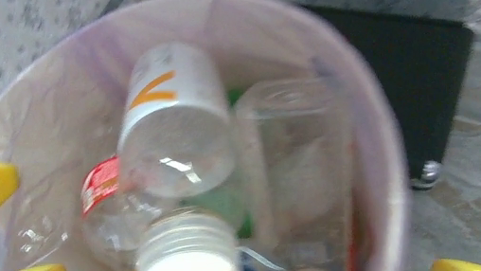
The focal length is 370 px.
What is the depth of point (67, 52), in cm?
25.3
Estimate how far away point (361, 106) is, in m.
0.175
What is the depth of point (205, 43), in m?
0.257
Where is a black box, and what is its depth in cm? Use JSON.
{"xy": [396, 74], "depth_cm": 43.0}
